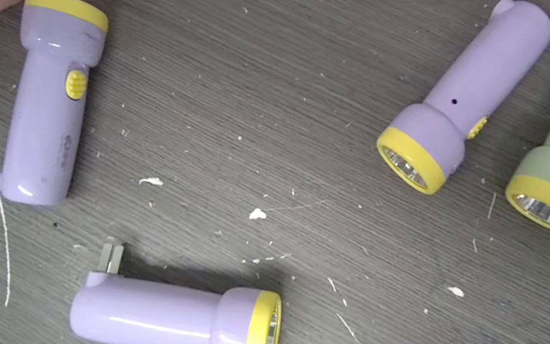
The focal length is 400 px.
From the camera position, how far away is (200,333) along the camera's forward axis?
0.757 ft

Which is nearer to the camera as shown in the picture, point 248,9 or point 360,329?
point 360,329

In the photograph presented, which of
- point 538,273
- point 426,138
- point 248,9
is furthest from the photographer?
point 248,9

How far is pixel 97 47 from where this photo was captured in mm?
278

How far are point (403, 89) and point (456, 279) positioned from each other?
0.120 m

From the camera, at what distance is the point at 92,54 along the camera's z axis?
27.6 centimetres

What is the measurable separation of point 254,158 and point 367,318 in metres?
0.122

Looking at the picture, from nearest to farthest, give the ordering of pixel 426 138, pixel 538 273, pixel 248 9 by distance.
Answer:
pixel 426 138 < pixel 538 273 < pixel 248 9

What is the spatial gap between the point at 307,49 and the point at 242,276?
0.149 m

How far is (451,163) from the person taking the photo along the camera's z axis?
8.36 inches

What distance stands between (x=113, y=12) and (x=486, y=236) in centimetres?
29.2

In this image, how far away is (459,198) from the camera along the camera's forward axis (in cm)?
24.7

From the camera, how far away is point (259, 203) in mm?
269

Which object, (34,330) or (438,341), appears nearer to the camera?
(438,341)

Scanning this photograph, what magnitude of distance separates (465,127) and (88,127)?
9.79 inches

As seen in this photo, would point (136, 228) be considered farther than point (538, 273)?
Yes

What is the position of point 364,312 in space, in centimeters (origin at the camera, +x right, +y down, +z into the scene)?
(5.9, 8.4, 25.2)

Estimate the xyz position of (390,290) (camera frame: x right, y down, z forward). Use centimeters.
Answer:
(7.5, 7.1, 25.1)

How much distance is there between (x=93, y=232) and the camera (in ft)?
0.949

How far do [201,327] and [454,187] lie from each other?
17.3 centimetres

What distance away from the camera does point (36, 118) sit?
0.263 metres

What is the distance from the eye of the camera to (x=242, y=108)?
277 millimetres

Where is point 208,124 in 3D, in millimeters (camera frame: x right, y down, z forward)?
(-43, -30, 280)
